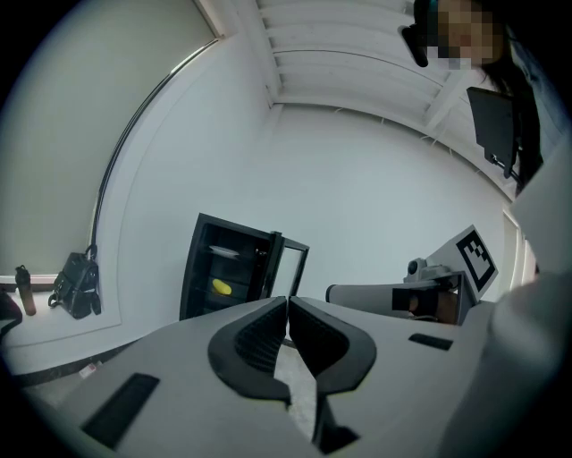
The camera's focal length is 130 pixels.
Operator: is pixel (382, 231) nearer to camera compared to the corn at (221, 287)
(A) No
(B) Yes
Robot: (A) No
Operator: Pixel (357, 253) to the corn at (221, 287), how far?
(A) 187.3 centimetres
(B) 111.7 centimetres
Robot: (B) 111.7 centimetres
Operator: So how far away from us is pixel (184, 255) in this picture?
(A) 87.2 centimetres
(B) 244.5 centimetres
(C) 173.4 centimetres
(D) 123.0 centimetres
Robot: (A) 87.2 centimetres
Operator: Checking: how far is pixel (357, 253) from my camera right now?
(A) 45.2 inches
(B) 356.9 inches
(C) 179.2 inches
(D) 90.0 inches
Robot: (A) 45.2 inches
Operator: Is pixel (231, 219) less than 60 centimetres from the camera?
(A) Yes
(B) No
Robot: (B) No
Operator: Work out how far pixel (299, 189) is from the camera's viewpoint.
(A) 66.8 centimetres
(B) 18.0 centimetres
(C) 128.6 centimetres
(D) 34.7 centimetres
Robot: (C) 128.6 centimetres
